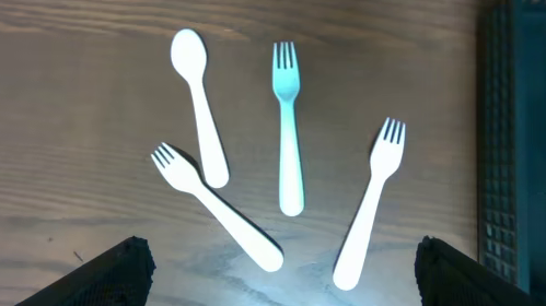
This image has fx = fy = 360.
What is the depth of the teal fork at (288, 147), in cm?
34.1
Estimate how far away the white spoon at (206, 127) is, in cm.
35.6
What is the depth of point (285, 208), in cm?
32.6
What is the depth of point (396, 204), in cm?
32.2
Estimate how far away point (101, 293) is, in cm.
7.5
